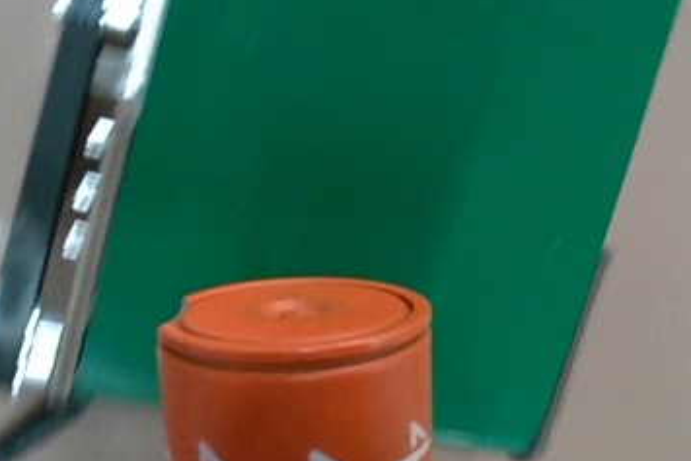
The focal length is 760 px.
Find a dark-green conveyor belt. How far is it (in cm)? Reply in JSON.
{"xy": [433, 43], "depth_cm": 21.5}
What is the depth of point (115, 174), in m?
0.20
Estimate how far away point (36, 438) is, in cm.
27.4
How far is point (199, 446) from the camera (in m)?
0.11
